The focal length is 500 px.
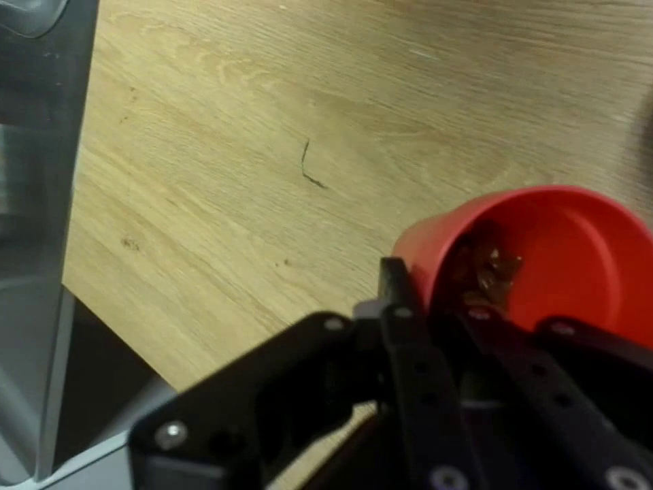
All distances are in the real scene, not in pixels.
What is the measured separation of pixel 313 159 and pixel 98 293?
0.34 m

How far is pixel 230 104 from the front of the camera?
15.92 inches

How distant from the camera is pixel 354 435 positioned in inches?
3.55

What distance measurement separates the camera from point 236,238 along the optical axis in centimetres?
42.4

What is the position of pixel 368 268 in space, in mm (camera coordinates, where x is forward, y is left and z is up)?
(355, -29, -17)

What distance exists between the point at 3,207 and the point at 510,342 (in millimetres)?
765

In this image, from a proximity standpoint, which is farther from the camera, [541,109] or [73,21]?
[73,21]

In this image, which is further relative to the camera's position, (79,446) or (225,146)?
(79,446)

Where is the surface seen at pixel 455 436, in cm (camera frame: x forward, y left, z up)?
(7.8, -2.0, -3.0)

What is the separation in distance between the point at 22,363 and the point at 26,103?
0.41 m

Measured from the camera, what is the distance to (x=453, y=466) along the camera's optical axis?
0.235 ft

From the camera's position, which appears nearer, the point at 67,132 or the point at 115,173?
the point at 115,173

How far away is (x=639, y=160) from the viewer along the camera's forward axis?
10.09 inches

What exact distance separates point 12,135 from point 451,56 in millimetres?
589

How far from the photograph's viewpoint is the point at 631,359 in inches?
4.31

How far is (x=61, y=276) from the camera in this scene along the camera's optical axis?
0.63 metres

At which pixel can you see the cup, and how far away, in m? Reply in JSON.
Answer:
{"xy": [586, 258], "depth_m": 0.183}

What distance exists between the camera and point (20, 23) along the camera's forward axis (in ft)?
1.90
